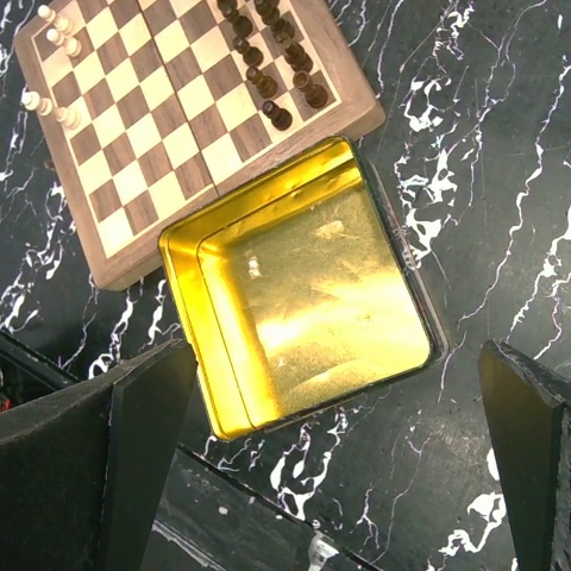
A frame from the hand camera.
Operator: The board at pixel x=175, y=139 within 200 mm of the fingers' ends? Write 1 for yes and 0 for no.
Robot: 0
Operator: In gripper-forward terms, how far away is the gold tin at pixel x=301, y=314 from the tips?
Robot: Around 165 mm to go.
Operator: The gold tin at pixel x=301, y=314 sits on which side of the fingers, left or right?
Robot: The answer is left.
